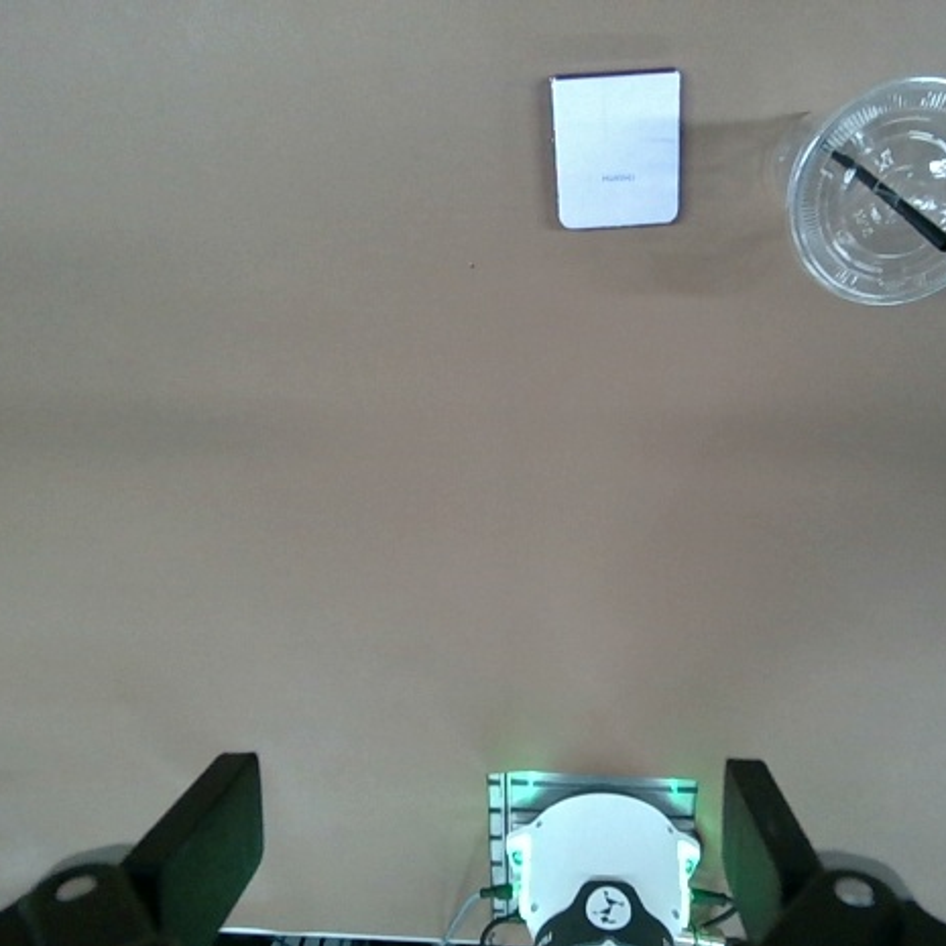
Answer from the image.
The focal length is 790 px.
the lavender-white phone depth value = 0.470 m
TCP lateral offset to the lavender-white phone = Right: 0.053 m
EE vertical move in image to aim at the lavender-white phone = Up
